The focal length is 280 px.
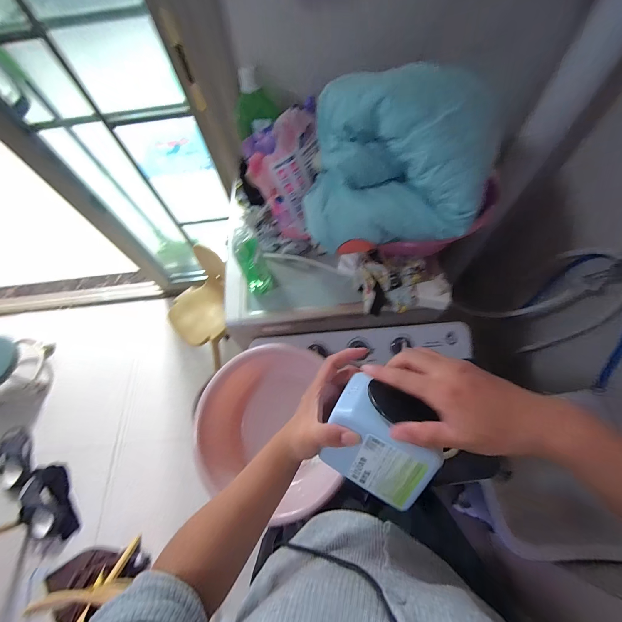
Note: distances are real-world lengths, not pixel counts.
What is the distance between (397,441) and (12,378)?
1.94 meters

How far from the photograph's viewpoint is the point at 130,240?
1.48m

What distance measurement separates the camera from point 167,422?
1.51 meters

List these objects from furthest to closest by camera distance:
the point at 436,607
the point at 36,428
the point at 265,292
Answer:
the point at 36,428 → the point at 265,292 → the point at 436,607

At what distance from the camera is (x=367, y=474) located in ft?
0.92

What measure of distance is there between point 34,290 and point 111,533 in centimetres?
142.9

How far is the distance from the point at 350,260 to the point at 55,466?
161.4cm

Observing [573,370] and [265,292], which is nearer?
[265,292]

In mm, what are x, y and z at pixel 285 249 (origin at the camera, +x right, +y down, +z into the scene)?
(-69, -162, 740)

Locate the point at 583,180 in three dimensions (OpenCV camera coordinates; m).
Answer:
(0.788, -0.377, 0.807)

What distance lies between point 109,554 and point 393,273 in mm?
1559

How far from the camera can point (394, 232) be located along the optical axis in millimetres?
533

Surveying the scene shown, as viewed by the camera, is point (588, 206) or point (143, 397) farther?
point (143, 397)

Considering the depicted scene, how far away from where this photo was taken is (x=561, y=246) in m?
0.91

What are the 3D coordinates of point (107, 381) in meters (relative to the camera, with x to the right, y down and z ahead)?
(-1.080, 0.375, 1.480)

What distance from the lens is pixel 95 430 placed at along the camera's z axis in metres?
1.37

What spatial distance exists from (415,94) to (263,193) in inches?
13.30

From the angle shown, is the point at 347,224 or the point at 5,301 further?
the point at 5,301

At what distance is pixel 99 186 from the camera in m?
1.14

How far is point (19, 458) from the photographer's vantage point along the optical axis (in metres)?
1.32

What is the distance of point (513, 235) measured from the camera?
1.03 metres

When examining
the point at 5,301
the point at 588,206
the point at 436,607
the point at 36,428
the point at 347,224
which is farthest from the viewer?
the point at 5,301

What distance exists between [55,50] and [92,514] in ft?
5.46
